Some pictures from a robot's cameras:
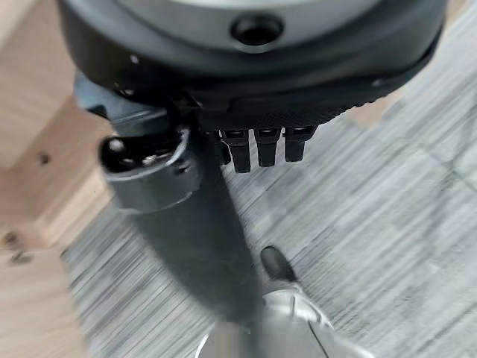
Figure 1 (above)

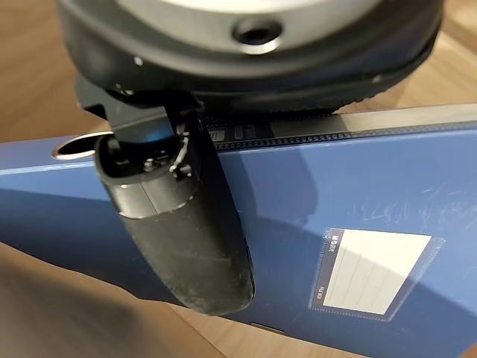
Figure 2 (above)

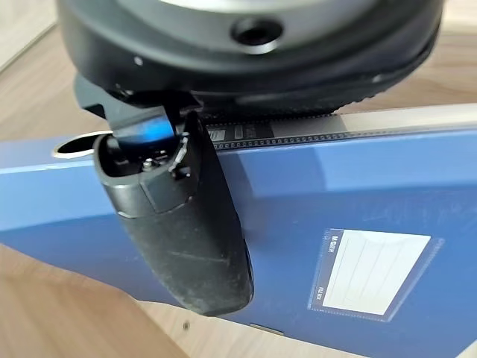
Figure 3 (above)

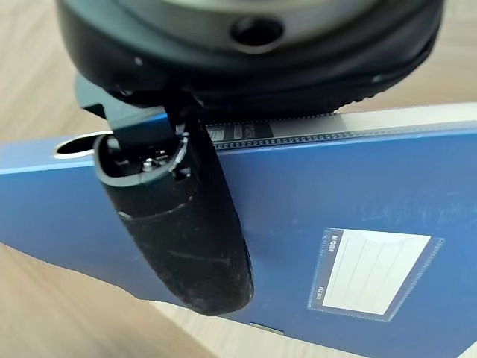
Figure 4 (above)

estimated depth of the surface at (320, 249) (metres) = 0.10
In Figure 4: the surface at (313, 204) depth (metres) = 0.08
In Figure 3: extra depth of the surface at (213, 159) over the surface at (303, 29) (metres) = 0.02
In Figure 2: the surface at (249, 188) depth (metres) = 0.08
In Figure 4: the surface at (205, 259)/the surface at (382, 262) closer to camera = surface at (205, 259)
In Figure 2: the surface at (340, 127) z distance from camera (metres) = 0.07
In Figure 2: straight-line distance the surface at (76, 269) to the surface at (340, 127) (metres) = 0.16
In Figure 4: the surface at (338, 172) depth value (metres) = 0.07
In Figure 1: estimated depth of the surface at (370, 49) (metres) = 0.05
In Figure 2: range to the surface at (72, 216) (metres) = 0.10
